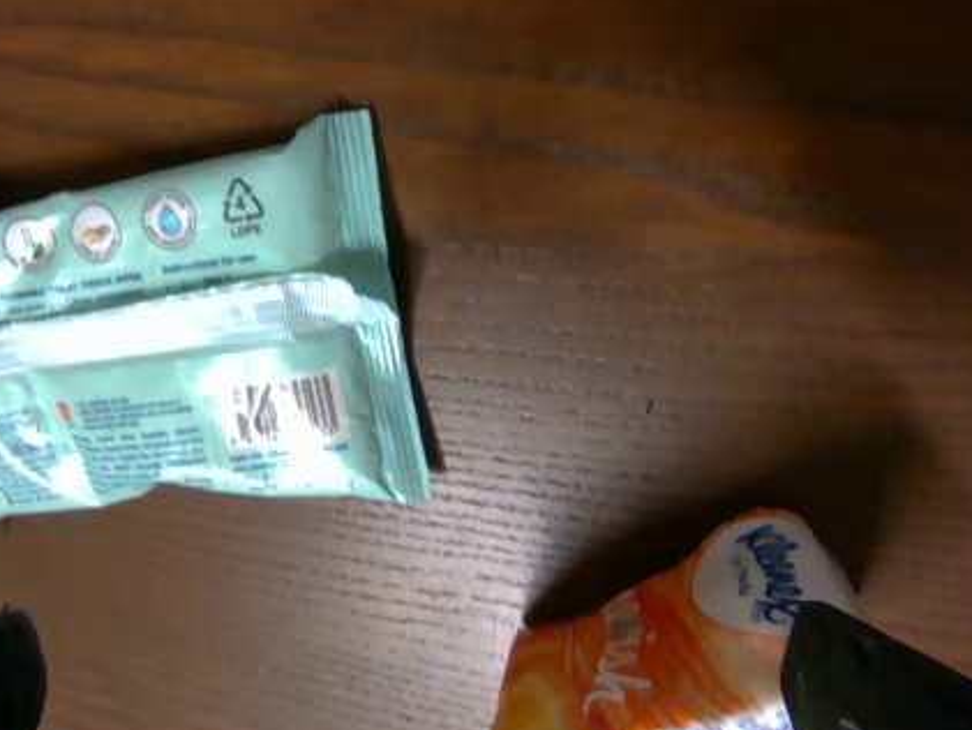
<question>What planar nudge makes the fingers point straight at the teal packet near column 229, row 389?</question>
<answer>1.5 inches to the left / 0.1 inches up</answer>
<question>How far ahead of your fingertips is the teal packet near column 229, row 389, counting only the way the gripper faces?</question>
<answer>3.3 inches</answer>
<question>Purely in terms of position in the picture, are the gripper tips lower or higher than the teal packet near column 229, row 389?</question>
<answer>lower</answer>
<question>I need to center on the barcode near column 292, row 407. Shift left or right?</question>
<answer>left</answer>
